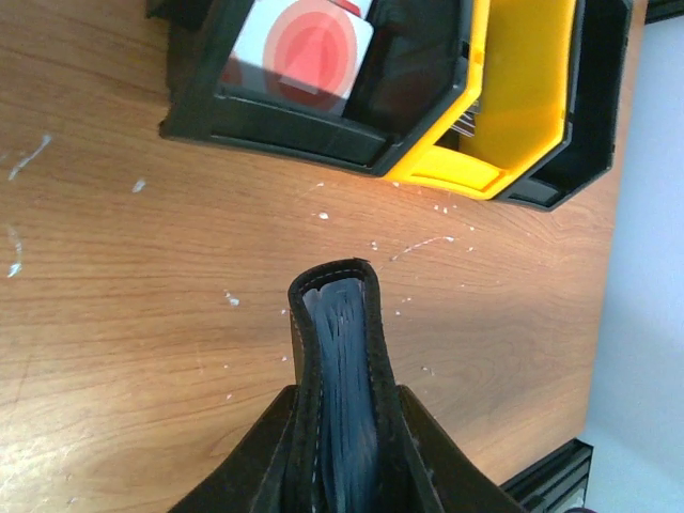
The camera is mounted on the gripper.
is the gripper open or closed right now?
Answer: the gripper looks closed.
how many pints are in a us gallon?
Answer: 8 pints
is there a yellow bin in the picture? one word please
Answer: yes
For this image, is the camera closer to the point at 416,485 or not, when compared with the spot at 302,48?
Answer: Yep
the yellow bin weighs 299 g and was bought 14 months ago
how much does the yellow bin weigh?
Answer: 299 g
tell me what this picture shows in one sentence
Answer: a dark gripper with a bluish inner pad hangs over a scuffed wooden surface, near a row of black and yellow plastic bins, one of which holds something white with a red circle.
